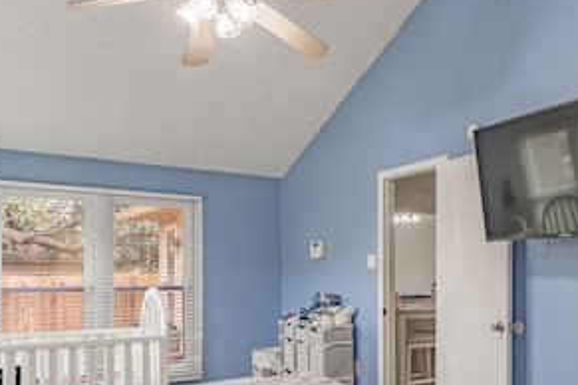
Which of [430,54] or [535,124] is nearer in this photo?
[535,124]

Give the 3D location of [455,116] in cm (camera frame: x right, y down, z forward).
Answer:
(111, -50, 380)

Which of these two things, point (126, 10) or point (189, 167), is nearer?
point (126, 10)

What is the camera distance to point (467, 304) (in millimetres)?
3470

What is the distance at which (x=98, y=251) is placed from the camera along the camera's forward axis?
548 cm

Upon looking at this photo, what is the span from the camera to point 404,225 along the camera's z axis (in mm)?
5789

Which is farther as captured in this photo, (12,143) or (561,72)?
(12,143)

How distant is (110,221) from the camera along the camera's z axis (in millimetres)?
5552

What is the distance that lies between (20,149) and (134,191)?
916 millimetres

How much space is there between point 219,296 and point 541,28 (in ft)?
12.7

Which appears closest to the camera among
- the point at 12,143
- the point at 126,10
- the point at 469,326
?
the point at 469,326

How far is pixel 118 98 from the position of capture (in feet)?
15.8

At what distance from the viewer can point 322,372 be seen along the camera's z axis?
456 cm

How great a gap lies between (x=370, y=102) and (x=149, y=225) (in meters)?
2.42

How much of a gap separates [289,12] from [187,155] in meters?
1.95

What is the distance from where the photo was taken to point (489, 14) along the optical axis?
11.7 feet

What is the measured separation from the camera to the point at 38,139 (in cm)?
518

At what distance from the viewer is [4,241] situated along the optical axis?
5.21m

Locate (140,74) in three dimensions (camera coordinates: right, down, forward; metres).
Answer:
(-1.04, -0.83, 4.61)

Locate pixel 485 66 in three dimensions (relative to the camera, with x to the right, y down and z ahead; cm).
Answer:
(123, -77, 357)

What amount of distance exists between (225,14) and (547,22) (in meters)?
1.81

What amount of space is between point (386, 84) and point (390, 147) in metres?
0.51

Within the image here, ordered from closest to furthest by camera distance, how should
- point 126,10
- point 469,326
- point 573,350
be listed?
1. point 573,350
2. point 469,326
3. point 126,10
